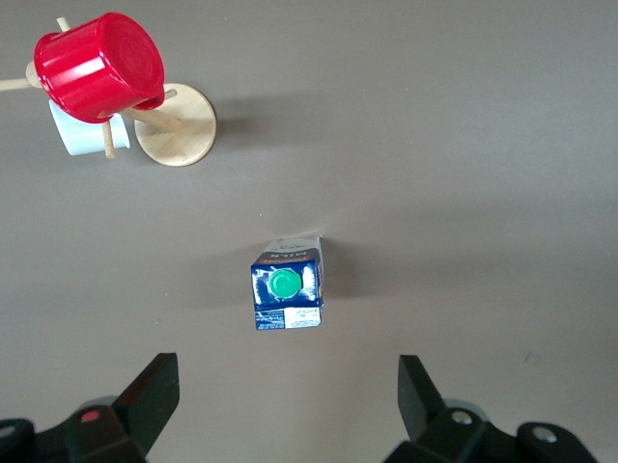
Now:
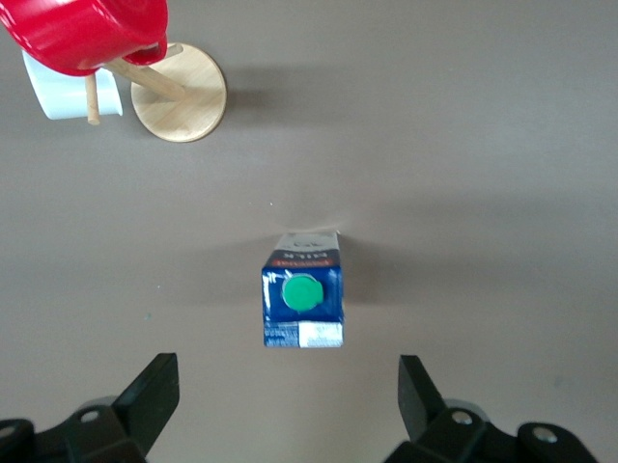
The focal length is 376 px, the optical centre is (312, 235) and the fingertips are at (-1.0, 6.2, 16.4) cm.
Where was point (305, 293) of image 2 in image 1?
[287, 283]
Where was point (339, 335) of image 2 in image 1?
[317, 316]
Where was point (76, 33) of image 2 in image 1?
[97, 93]
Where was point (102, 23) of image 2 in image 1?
[116, 85]
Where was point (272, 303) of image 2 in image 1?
[260, 294]
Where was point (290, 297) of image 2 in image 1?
[275, 288]
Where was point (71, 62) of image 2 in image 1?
[93, 113]
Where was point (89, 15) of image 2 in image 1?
[107, 81]
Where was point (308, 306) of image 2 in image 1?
[290, 294]
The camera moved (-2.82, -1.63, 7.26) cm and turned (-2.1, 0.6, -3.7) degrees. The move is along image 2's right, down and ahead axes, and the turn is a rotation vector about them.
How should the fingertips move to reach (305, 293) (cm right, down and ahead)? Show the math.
Match in image 1: (287, 283)
Lens distortion: small
With the camera's turn undone = (287, 283) rotated by (2.1, -0.6, 3.7) degrees = (281, 267)
Disparity in y = 267 − 293 = -26 px
Pixels from centre = 267 − 235 = 32 px
Depth = (focal length × move down − pixels from centre × move ahead) / disparity = (376 × (-1.63) − 32 × 7.26) / (-26) = (-612.88 − 232.32) / (-26) = -845.2 / (-26) = 32.5 cm
Right of the camera = (x − centre x) × depth / focal length = (305 − 312) × 32.5 / 376 = -0.6 cm
Down from the camera = (y − centre y) × depth / focal length = (293 − 235) × 32.5 / 376 = 5.0 cm
Offset = (right, down, depth) − fingertips = (-0.6, 5.0, 32.5) − (-1.0, 6.2, 16.4) = (0.4, -1.2, 16.1) cm
Between the fingers? no
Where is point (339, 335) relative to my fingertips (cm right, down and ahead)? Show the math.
Match in image 1: (317, 316)
Lens distortion: small
With the camera's turn undone = (317, 316) rotated by (2.1, -0.6, 3.7) degrees = (308, 302)
Disparity in y = 302 − 335 = -33 px
Pixels from centre = 302 − 235 = 67 px
Depth = (focal length × move down − pixels from centre × move ahead) / disparity = (376 × (-1.63) − 67 × 7.26) / (-33) = (-612.88 − 486.42) / (-33) = -1099.3 / (-33) = 33.3 cm
Right of the camera = (x − centre x) × depth / focal length = (339 − 312) × 33.3 / 376 = 2.4 cm
Down from the camera = (y − centre y) × depth / focal length = (335 − 235) × 33.3 / 376 = 8.9 cm
Offset = (right, down, depth) − fingertips = (2.4, 8.9, 33.3) − (-1.0, 6.2, 16.4) = (3.4, 2.7, 16.9) cm
Between the fingers? no
